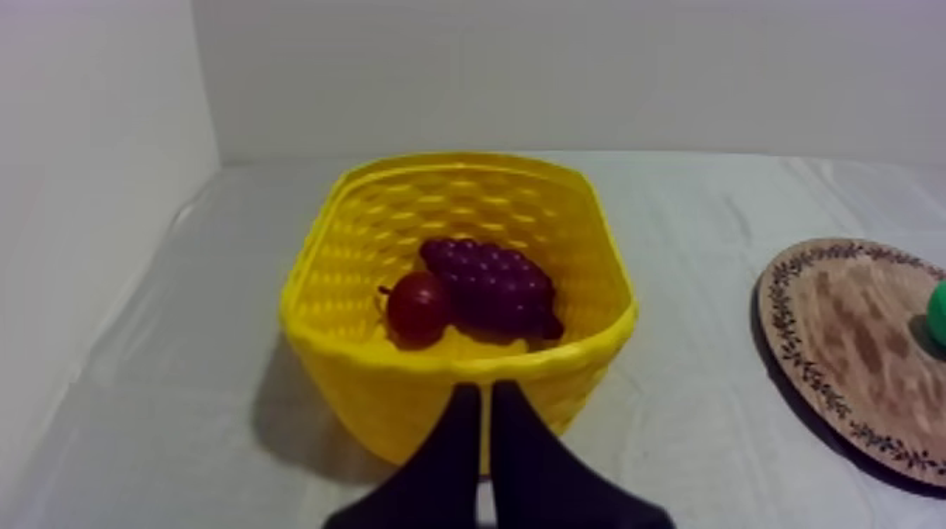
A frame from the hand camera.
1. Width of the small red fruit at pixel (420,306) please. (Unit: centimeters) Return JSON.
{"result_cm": 5.0}
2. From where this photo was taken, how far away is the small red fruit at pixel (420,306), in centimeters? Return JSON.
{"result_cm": 38.2}
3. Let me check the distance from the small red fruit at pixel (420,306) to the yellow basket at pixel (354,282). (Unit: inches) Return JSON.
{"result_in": 2.1}
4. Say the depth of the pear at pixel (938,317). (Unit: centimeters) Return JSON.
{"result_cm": 34.9}
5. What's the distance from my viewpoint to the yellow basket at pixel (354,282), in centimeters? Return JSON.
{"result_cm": 39.3}
